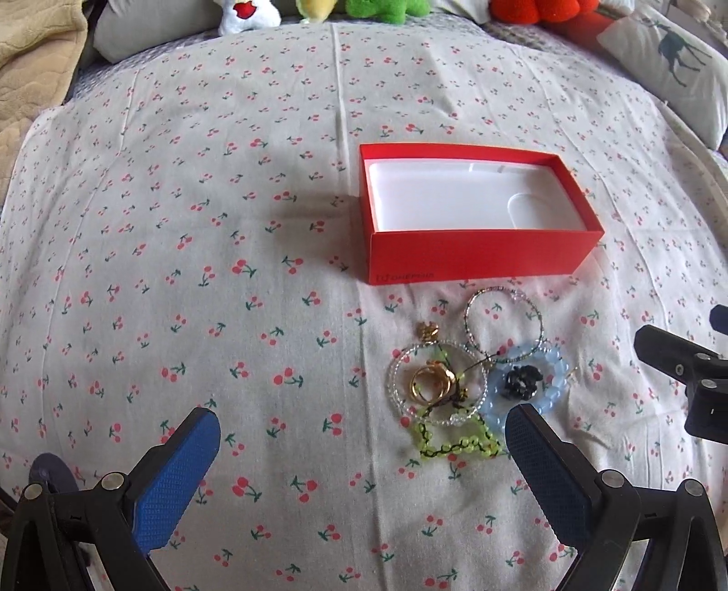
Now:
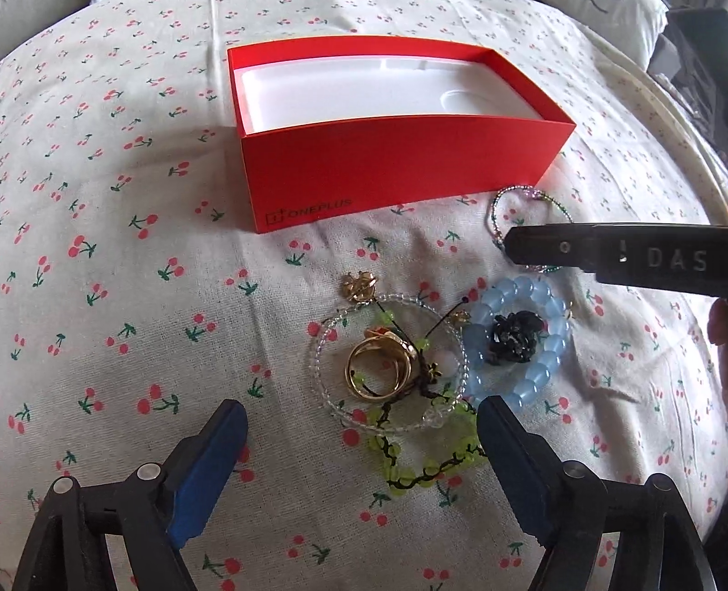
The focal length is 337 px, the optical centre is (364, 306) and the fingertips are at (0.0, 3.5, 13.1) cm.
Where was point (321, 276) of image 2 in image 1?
[405, 321]
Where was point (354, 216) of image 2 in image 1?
[434, 283]
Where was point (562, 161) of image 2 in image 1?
[601, 253]
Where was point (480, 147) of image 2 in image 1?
[528, 249]
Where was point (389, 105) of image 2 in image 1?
[470, 206]
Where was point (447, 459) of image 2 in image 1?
[456, 443]
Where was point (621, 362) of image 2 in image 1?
[603, 416]
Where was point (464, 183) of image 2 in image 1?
[514, 270]
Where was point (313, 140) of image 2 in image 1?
[417, 239]
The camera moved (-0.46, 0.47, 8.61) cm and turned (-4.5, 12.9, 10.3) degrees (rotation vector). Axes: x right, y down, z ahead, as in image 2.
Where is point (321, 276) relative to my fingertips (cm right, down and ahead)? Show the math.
In image 1: (405, 321)
Lens distortion: small
Without the rotation = (405, 321) rotated by (4.5, -12.9, -10.3) degrees = (329, 294)
Parallax in y = 294 − 276 = 18 px
Pixels from centre = 294 − 306 = -12 px
Depth = (focal length × move down − pixels from centre × move ahead) / parallax = (337 × 0.47 − (-12) × 8.61) / 18 = (158.39 − (-103.32)) / 18 = 261.71 / 18 = 14.5 cm
Right of the camera = (x − centre x) × depth / focal length = (321 − 364) × 14.5 / 337 = -1.9 cm
Down from the camera = (y − centre y) × depth / focal length = (276 − 306) × 14.5 / 337 = -1.3 cm
Offset = (right, down, depth) − fingertips = (-1.9, -1.3, 14.5) − (0.0, 3.5, 13.1) = (-1.9, -4.8, 1.4) cm
Is that point where the fingertips would close? no
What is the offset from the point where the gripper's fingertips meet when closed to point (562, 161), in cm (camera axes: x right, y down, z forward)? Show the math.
In image 1: (601, 253)
Lens distortion: too large to triangulate
Depth ≈ 21.1 cm
Right of the camera ≈ 15.4 cm
Down from the camera ≈ -11.3 cm
Offset = (right, down, depth) − fingertips = (15.4, -11.3, 21.1) − (0.0, 3.5, 13.1) = (15.4, -14.8, 8.0) cm
Is that point where the fingertips would close? no
